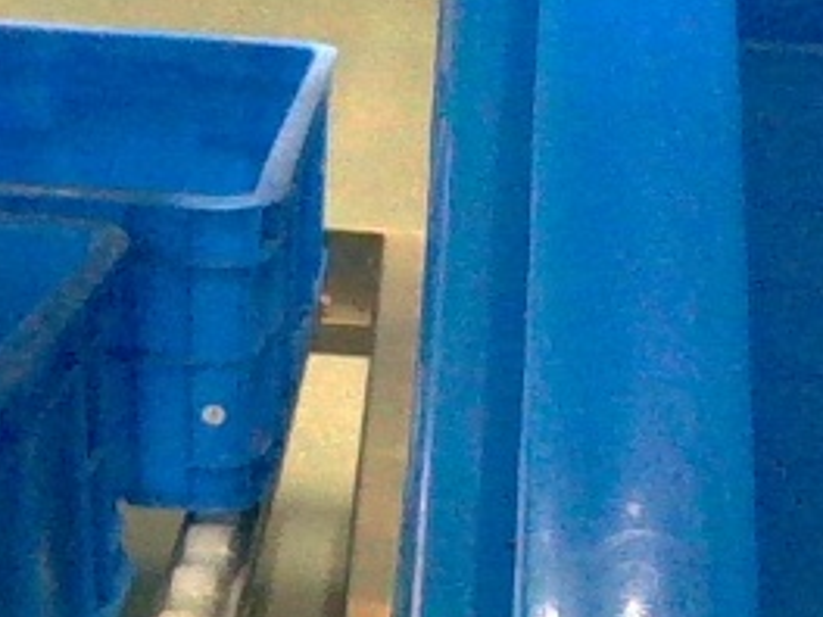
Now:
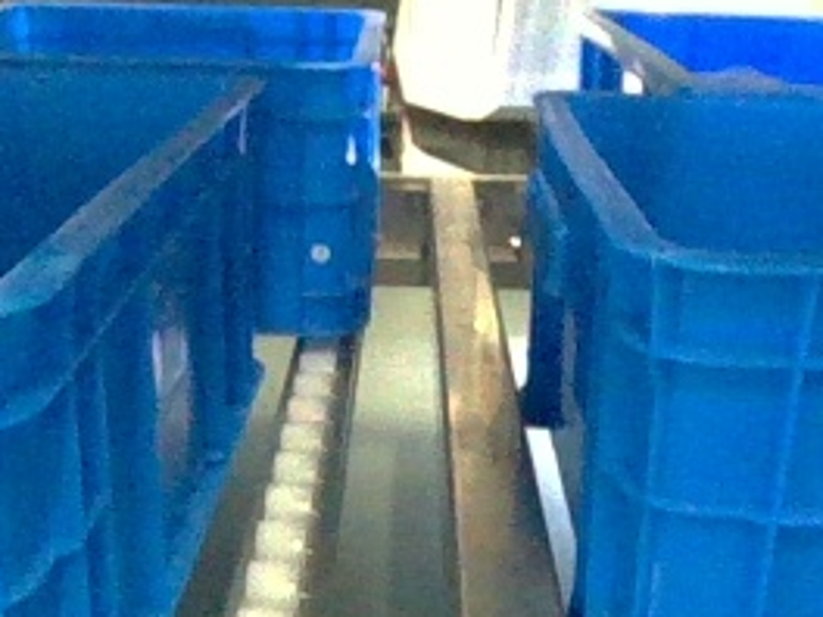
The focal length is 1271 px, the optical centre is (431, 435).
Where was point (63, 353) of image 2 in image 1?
out of view
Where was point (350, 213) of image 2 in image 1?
[251, 370]
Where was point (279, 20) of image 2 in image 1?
[216, 50]
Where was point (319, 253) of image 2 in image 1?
[212, 415]
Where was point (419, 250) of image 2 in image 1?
[369, 317]
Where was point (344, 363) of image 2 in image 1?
[244, 537]
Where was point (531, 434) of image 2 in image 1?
out of view
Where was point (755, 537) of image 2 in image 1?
out of view
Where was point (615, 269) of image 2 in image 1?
out of view
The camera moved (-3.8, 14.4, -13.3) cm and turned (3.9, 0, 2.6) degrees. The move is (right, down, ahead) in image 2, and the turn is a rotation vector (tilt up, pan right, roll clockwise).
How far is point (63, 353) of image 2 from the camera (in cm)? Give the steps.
In image 1: out of view, so can't triangulate
Depth ≈ 31.7 cm
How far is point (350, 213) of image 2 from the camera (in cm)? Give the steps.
In image 1: (251, 370)
Lens distortion: small
Without the rotation = (251, 370) rotated by (-3.9, 0, -2.6) degrees = (250, 465)
Parallax in y = 465 - 213 = 252 px
Pixels from centre = 465 - 435 = 30 px
Depth = (focal length × move down - pixels from centre × move ahead) / parallax = (1271 × 14.4 - 30 × (-13.3)) / 252 = (18302.4 - (-399)) / 252 = 18701.4 / 252 = 74.2 cm
